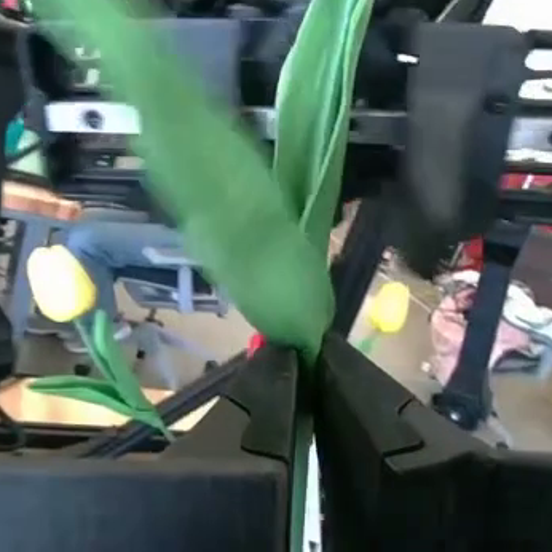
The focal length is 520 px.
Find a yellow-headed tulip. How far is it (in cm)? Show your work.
Pixel: (64, 289)
Edges: (42, 248), (76, 316)
Size in the image = sqrt((76 - 42)**2 + (316 - 248)**2) = 76 px
Real size ~ 4.6 cm
Distance = focal length * real size / size in the image = 520 * 4.6 / 76 = 31.5 cm
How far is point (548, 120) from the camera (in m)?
0.15
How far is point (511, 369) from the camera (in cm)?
256.1
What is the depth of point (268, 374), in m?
0.08
